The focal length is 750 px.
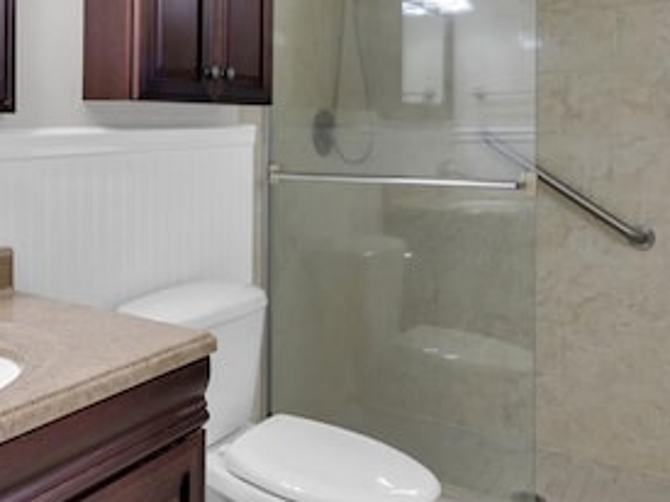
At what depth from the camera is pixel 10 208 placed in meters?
1.46

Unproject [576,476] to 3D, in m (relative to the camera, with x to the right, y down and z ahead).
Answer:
(0.78, 0.73, 2.82)

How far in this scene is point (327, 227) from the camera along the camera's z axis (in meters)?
2.52

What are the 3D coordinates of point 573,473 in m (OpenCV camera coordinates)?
(0.77, 0.73, 2.84)

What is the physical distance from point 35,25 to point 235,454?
102 centimetres

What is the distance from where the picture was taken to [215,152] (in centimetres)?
209

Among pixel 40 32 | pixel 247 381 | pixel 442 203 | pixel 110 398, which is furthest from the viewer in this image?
pixel 442 203

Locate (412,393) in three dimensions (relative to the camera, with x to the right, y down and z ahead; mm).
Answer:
(230, 445, 2591)

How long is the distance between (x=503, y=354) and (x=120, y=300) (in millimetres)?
1283

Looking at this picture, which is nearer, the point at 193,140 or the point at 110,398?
the point at 110,398

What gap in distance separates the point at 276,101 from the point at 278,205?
1.13 feet

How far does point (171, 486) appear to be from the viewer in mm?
1136

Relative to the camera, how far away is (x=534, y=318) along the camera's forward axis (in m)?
2.74

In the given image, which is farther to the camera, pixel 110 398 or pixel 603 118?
pixel 603 118

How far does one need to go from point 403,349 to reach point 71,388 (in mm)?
1753

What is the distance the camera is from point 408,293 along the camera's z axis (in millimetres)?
2564

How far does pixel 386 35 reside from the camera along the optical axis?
2.40 metres

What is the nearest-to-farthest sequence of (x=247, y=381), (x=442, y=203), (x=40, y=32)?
(x=40, y=32) → (x=247, y=381) → (x=442, y=203)

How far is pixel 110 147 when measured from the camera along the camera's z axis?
1.71m

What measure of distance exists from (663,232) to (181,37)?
73.3 inches

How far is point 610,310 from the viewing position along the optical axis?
286 centimetres

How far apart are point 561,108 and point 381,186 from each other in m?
0.80

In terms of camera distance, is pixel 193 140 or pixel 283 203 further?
pixel 283 203
